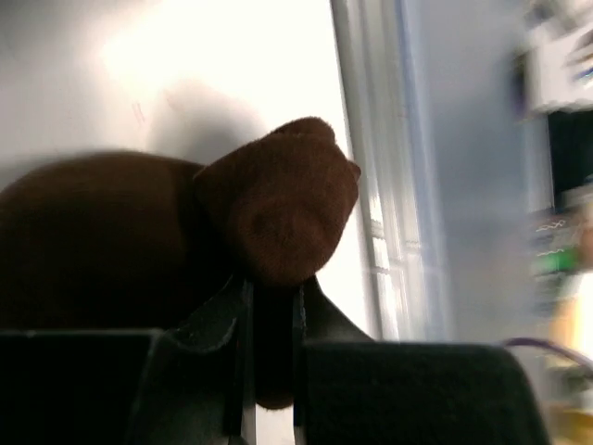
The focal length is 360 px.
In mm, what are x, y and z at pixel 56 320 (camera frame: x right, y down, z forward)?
(-67, 27, 101)

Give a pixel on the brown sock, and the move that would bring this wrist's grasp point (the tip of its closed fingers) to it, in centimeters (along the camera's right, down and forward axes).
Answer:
(278,209), offset (0.1, -2.2, -4.5)

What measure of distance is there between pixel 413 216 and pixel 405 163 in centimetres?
4.0

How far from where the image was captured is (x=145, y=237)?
110 millimetres

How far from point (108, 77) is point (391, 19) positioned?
20.8 cm

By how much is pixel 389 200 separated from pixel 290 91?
0.106 metres

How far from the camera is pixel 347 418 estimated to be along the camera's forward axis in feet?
0.098

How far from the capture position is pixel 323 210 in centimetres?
10.6

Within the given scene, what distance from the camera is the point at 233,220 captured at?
10.5cm

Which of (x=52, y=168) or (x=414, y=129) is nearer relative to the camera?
(x=52, y=168)

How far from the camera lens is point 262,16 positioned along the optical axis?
16.5 cm

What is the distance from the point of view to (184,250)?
4.53 inches

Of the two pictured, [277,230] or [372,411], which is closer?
[372,411]

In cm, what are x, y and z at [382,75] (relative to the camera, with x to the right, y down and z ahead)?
(5.8, -10.0, 24.1)

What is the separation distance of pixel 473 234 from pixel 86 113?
358 millimetres

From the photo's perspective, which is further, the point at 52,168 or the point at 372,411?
the point at 52,168

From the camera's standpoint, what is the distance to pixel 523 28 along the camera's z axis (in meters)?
0.578

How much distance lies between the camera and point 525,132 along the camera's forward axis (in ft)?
1.843
